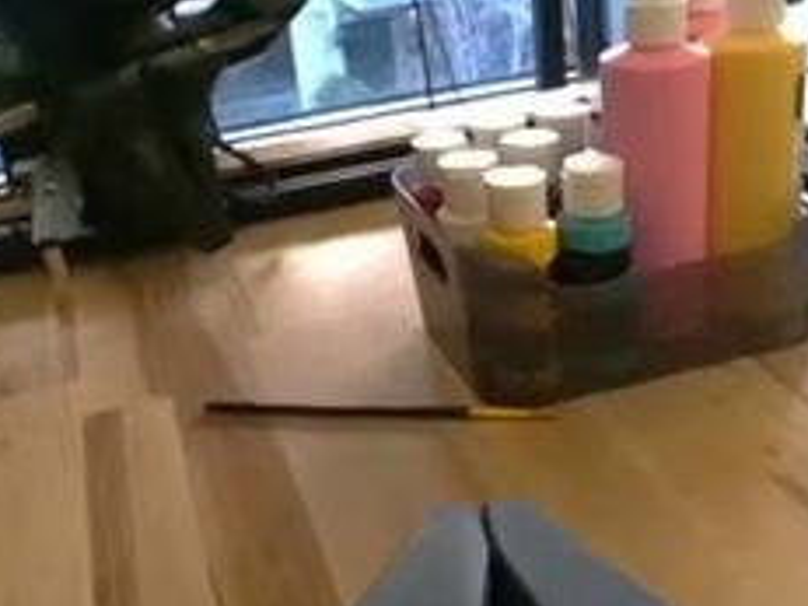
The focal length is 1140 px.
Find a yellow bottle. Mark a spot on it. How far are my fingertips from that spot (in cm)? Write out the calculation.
Where the fingertips would meet: pixel (500, 539), depth ≈ 10.9 cm
Yellow bottle: pixel (760, 54), depth ≈ 49.9 cm
Ahead = object depth - fingertip depth = 49.9 - 10.9 = 39.0 cm
Right of the fingertips ≈ 15.3 cm
Down from the fingertips ≈ -14.7 cm
Straight-line distance = √(ahead² + right² + down²) = √(39.0² + 15.3² + (-14.7)²) = 44.4 cm
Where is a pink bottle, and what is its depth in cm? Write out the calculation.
Pixel: (652, 68)
Edges: (603, 127), (708, 127)
Size in pixels = 708 - 603 = 105 px
Physical size ≈ 4.7 cm
Depth = focal length × physical size / size in pixels = 1140 × 4.7 / 105 = 51.0 cm
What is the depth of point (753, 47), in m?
0.50
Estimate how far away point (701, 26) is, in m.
0.51
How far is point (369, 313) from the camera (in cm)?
63.0
